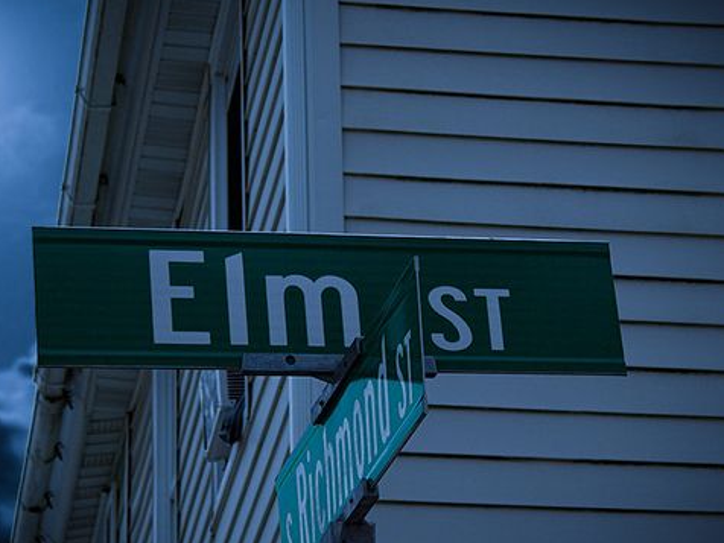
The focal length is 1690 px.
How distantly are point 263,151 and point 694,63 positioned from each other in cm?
180

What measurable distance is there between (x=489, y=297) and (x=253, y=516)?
3.14 m

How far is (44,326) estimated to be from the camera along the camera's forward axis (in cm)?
393

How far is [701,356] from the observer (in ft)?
20.6

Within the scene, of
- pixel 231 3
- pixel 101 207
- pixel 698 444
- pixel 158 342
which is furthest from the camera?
pixel 101 207

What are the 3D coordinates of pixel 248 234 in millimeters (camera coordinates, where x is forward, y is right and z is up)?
(4092, -275, 89)

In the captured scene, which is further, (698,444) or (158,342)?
(698,444)

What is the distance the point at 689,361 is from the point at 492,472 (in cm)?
90

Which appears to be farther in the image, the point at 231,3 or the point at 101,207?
the point at 101,207

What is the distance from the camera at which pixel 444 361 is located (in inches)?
153

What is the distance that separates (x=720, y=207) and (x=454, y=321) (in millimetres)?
2863

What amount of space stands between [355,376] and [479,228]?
256 cm

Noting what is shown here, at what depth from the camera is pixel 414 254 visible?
4074 mm

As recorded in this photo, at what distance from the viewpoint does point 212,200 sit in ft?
28.5

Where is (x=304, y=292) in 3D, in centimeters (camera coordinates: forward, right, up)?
(402, -14, -5)

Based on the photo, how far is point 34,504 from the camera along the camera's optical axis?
45.8ft

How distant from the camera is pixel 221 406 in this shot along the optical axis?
7719mm

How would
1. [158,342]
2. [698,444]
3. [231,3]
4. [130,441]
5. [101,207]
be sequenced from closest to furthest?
[158,342] → [698,444] → [231,3] → [101,207] → [130,441]

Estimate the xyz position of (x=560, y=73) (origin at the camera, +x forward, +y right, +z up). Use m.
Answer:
(6.68, 0.78, 0.78)

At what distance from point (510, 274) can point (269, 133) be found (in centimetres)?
298

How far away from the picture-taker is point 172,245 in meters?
4.08

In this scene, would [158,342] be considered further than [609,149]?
No

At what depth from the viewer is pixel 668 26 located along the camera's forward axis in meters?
6.87
